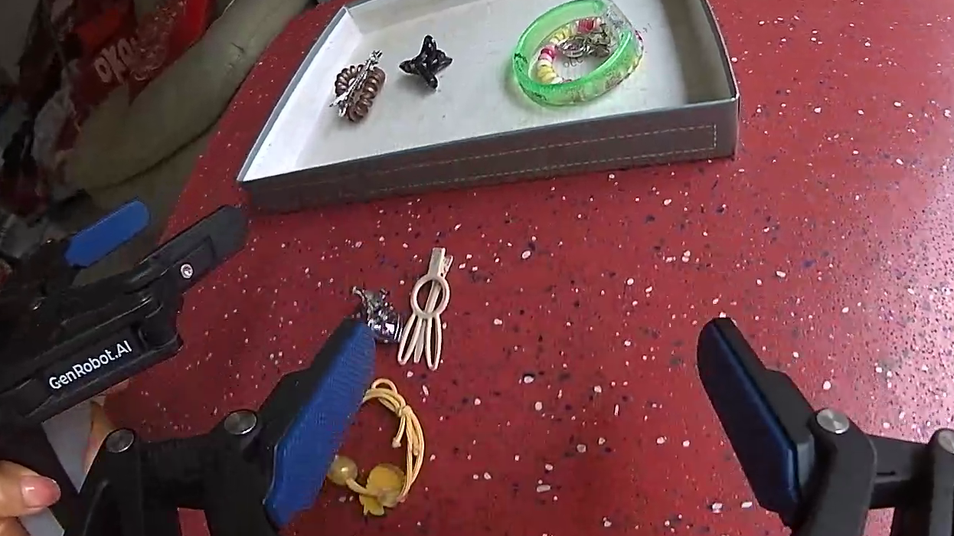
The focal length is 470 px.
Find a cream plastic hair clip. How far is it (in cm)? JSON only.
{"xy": [426, 321], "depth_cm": 20.1}
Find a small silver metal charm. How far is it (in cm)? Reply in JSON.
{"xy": [383, 317], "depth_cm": 20.5}
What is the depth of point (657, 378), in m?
0.162
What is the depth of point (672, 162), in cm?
21.6
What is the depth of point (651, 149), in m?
0.208
